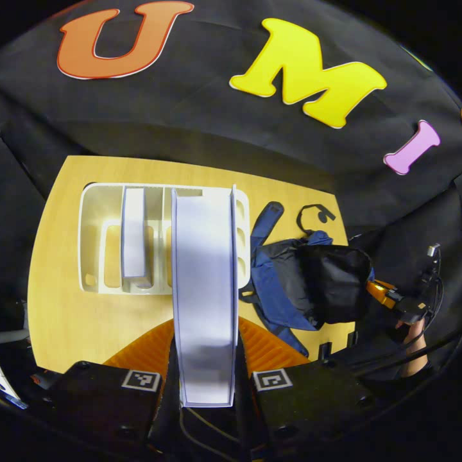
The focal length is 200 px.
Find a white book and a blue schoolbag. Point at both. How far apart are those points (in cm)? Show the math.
White book: at (205, 289), depth ≈ 11.0 cm
Blue schoolbag: at (287, 283), depth ≈ 52.5 cm
Difference in the image plane ≈ 25.1 cm
Depth difference = 52.5 − 11.0 = 41.5 cm
Straight-line distance = √(difference in the image plane² + depth difference²) = √(25.1² + 41.5²) = 48.5 cm
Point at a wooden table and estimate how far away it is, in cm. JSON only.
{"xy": [70, 321], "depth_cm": 35.4}
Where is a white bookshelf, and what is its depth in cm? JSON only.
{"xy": [95, 257], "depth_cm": 42.2}
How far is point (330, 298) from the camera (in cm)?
44.7
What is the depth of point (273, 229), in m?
0.617
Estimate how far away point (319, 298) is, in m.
0.485
